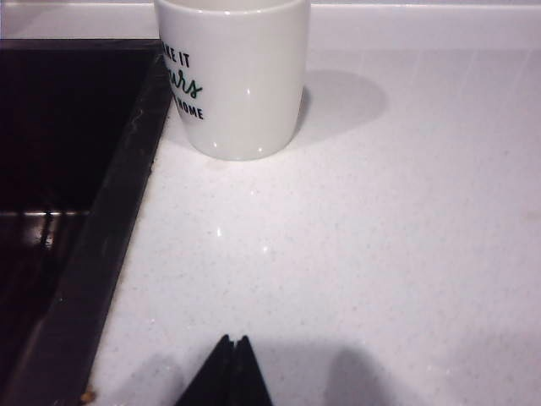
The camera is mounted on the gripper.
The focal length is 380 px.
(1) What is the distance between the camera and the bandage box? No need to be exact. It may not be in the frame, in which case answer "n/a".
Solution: n/a
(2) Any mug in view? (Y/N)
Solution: Y
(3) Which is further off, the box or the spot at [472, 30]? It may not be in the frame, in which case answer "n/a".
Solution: n/a
